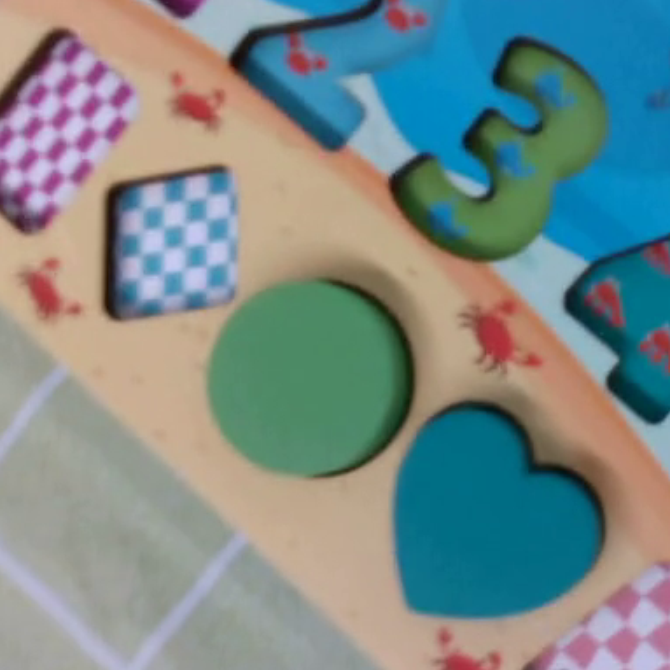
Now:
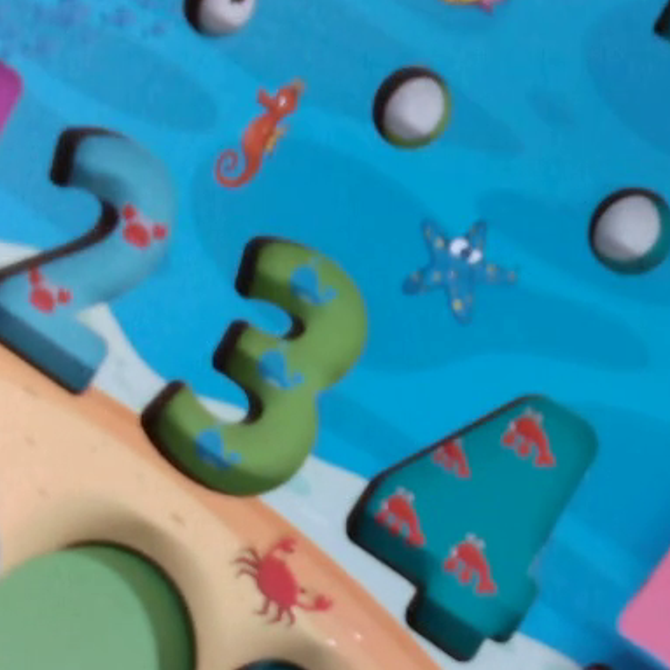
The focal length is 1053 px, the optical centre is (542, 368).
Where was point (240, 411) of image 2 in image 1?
[481, 188]
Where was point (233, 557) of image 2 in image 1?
[458, 311]
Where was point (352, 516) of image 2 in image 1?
[569, 292]
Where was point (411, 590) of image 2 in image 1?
[614, 359]
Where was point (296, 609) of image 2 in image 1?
[510, 363]
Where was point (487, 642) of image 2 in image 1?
out of view
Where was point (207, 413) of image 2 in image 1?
[450, 186]
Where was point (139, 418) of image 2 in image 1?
[387, 181]
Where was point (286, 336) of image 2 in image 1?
[528, 130]
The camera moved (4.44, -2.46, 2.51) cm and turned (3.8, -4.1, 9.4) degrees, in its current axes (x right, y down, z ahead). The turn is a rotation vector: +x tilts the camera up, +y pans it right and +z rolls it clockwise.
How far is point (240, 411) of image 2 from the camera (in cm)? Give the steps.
In image 1: (481, 188)
Lens distortion: small
Corrected for the turn = (481, 188) rotated by (-3.8, 4.1, -9.4) degrees = (534, 265)
Parallax in x = 534 − 240 = 294 px
Pixels from centre = 534 − 542 = -8 px
Depth = (focal length × move right − pixels from centre × move ahead) ÷ parallax = (1053 × 4.44 − (-8) × 2.51) ÷ 294 = (4675.32 − (-20.08)) ÷ 294 = 4695.4 ÷ 294 = 16.0 cm
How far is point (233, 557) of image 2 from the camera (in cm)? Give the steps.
In image 1: (458, 311)
Lens distortion: small
Corrected for the turn = (458, 311) rotated by (-3.8, 4.1, -9.4) degrees = (531, 389)
Parallax in x = 531 − 233 = 298 px
Pixels from centre = 531 − 542 = -11 px
Depth = (focal length × move right − pixels from centre × move ahead) ÷ parallax = (1053 × 4.44 − (-11) × 2.51) ÷ 298 = (4675.32 − (-27.61)) ÷ 298 = 4702.93 ÷ 298 = 15.8 cm
